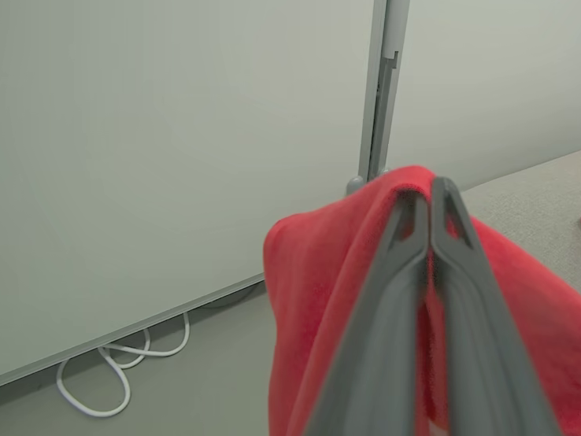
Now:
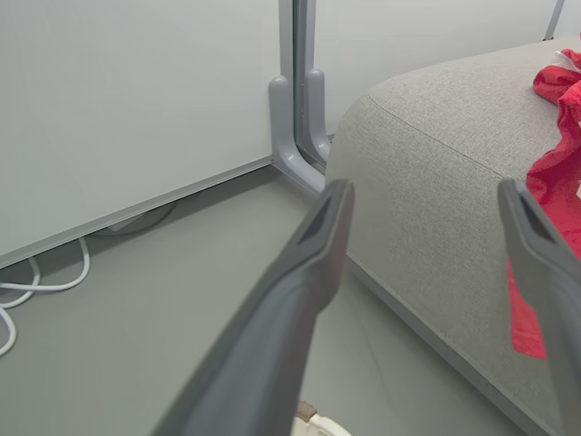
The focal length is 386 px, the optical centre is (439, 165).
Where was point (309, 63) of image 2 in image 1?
[382, 164]
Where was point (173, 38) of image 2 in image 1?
[280, 156]
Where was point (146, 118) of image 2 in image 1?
[251, 217]
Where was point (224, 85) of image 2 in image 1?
[313, 187]
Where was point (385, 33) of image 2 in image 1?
[448, 135]
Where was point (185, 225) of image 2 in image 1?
[266, 301]
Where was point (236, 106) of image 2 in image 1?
[320, 203]
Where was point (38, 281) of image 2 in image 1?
[149, 346]
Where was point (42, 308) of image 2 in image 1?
[150, 372]
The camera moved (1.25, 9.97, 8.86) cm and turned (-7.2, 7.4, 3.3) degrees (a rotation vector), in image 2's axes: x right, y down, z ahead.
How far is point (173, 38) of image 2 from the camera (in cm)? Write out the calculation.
Match in image 1: (280, 156)
Lens distortion: too large to triangulate
Estimated depth ≈ 52.8 cm
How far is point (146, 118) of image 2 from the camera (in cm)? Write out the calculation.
Match in image 1: (251, 217)
Lens distortion: too large to triangulate
Estimated depth ≈ 54.8 cm
